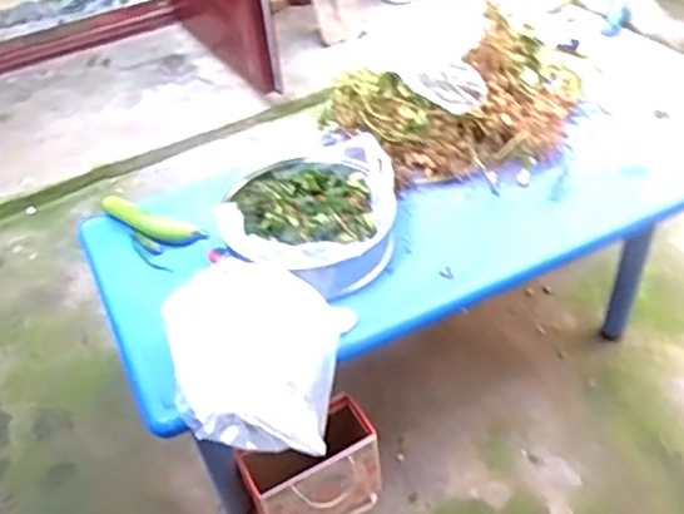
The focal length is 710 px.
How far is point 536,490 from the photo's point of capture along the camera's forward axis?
144.9 centimetres

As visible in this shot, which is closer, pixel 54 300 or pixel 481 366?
pixel 481 366

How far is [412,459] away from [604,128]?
83.9 centimetres

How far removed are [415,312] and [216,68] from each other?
1872 millimetres

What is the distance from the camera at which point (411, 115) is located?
138.5 cm

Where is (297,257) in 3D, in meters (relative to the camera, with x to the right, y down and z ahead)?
(-0.074, 0.001, 1.189)

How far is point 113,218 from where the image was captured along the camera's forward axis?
4.734 feet

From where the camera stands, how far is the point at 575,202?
140.0cm

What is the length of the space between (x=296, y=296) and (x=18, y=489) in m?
0.81

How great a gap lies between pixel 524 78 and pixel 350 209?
0.53 m

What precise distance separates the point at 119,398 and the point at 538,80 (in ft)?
3.87

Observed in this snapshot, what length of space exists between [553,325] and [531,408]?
303 mm

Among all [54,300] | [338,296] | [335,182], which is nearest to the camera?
[338,296]

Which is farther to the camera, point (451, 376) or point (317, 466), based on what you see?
point (451, 376)

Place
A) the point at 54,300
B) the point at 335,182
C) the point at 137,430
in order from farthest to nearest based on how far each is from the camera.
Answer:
the point at 54,300 → the point at 137,430 → the point at 335,182

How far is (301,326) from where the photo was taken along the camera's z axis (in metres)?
1.15

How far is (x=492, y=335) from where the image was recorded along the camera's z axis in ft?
5.44

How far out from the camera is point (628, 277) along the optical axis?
1573 millimetres

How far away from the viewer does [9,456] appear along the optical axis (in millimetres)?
1567

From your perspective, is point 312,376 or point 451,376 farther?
point 451,376

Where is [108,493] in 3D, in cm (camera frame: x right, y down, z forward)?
(-48.7, 49.2, 148.9)

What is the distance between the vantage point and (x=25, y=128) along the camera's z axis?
8.078ft

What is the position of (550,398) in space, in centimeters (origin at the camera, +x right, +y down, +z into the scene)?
(46.0, 31.1, 157.6)
